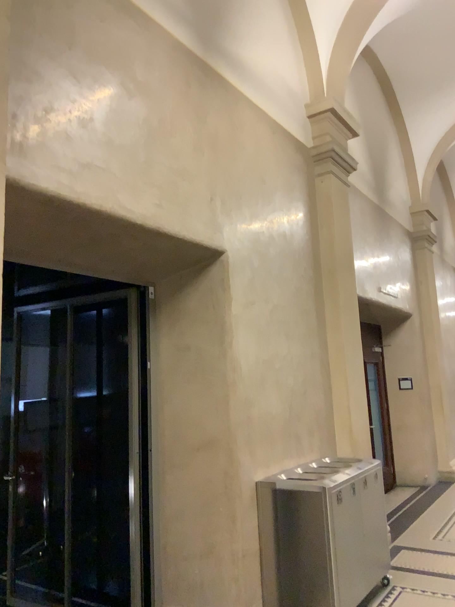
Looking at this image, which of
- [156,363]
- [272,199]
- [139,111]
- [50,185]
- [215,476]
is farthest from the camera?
[272,199]

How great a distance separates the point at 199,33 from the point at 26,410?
3510 mm

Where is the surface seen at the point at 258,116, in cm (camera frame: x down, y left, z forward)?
(-167, -30, 467)

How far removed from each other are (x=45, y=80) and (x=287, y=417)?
3.09m

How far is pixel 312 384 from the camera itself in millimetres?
4801

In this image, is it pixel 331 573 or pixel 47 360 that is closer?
pixel 331 573

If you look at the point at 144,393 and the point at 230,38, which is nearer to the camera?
the point at 144,393

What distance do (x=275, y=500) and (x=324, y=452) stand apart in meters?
1.19

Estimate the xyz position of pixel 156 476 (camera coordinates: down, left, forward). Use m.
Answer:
(1.34, 0.52, 3.76)

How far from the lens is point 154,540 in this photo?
3.68 m

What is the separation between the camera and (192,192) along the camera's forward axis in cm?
359

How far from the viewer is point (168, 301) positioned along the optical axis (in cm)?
393

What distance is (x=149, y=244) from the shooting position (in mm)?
3332

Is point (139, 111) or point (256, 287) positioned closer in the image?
point (139, 111)

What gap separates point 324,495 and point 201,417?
3.34 feet

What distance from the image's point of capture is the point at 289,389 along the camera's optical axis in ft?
14.4

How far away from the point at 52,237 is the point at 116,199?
43 centimetres

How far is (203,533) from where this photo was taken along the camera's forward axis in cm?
358

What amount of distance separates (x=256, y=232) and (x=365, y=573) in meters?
2.97

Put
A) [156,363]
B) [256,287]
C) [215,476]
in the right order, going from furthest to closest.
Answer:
[256,287], [156,363], [215,476]

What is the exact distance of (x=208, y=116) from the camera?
3924 mm

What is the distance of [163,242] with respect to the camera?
3.36 m

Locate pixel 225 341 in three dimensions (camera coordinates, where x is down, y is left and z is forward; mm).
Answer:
(332, 10, 3760)
